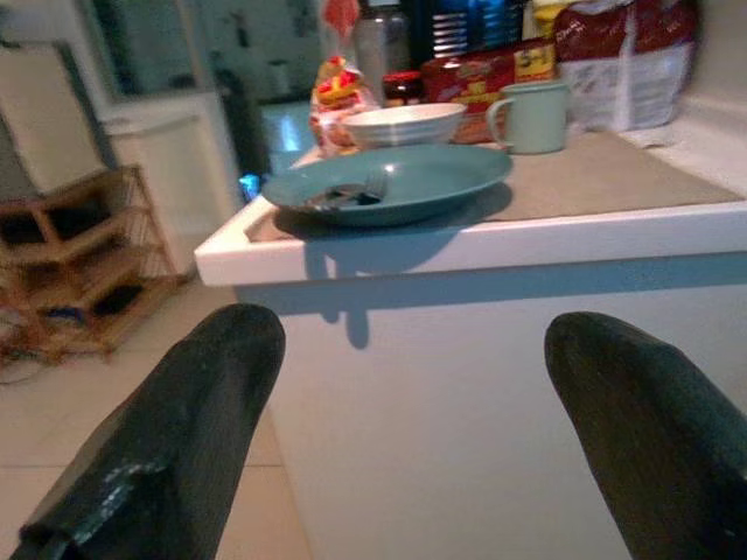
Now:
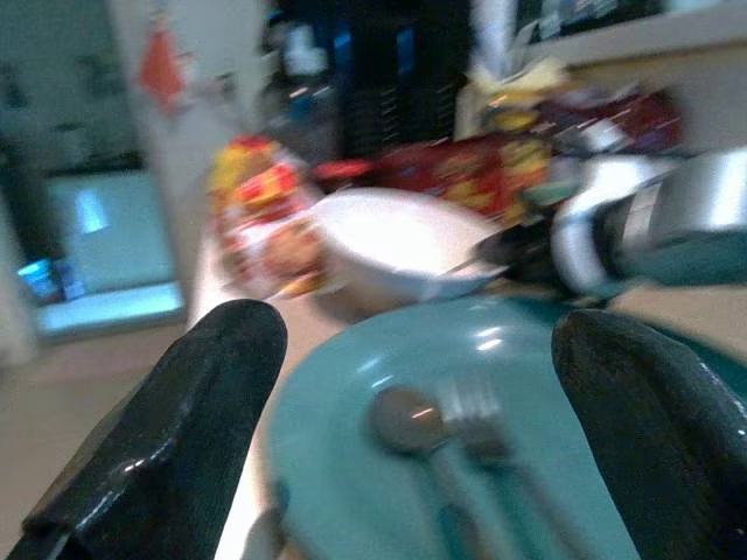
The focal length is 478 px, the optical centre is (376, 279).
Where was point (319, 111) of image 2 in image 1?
[392, 34]
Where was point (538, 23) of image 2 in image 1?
out of view
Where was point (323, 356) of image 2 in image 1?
[303, 169]
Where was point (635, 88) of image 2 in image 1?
out of view
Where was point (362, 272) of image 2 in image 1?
[349, 131]
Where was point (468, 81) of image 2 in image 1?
out of view
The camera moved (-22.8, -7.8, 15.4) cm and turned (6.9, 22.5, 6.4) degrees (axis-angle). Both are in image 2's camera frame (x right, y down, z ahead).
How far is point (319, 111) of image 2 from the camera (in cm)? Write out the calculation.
Same point in image 1: (392, 34)
Lens distortion: small
Corrected for the turn = (392, 34) rotated by (-6.9, -22.5, -6.4) degrees = (175, 98)
Shift in x = 175 - 319 = -144 px
Pixels from centre = 175 - 376 = -201 px
Depth = (focal length · move right - pixels from centre · move ahead) / shift = (478 · (-22.8) - (-201) · 15.4) / (-144) = (-10898.4 - (-3095.4)) / (-144) = -7803 / (-144) = 54.2 cm
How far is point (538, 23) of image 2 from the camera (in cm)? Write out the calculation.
Same point in image 1: out of view, so can't triangulate
Depth by eye ≈ 72.4 cm
